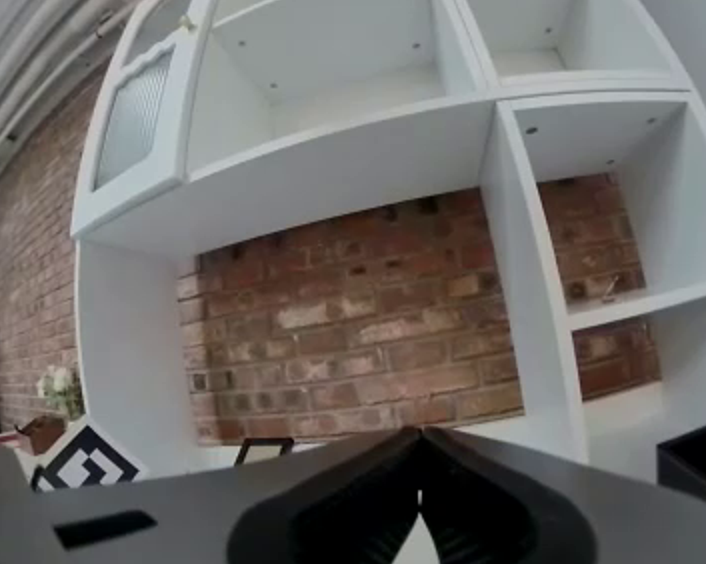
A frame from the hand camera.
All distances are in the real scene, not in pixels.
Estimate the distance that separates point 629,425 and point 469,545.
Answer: Approximately 55.1 cm.
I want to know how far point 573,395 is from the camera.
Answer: Approximately 22.6 cm.
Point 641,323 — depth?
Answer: Approximately 43.2 cm.
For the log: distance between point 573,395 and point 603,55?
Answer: Approximately 56.8 cm.
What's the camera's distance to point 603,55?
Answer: Approximately 33.6 cm.
